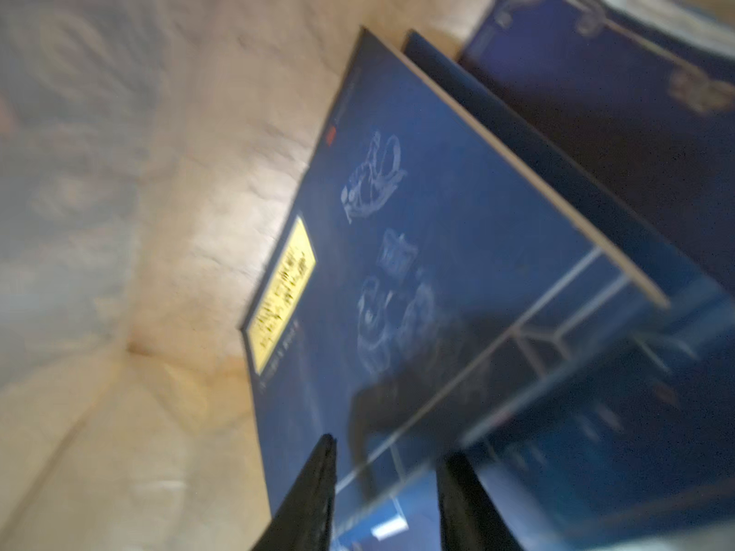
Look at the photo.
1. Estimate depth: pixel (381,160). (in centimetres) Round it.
11 centimetres.
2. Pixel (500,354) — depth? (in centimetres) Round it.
7 centimetres.
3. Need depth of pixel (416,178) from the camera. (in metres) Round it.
0.10 metres.
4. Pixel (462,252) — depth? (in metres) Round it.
0.08 metres.
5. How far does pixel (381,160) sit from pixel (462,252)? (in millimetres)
51 millimetres.
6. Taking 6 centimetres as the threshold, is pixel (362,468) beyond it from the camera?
Yes.
